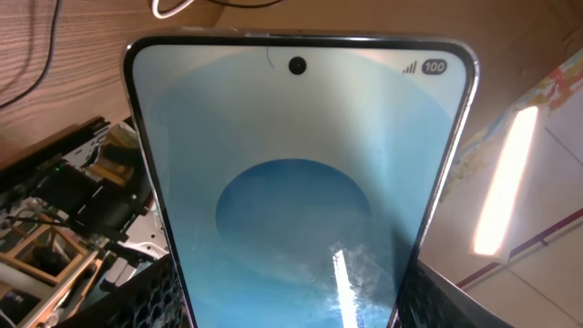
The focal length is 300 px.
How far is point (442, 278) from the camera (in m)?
0.074
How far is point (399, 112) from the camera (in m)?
0.065
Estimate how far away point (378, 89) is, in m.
0.063
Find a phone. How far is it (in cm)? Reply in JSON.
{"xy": [298, 127], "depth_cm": 6.8}
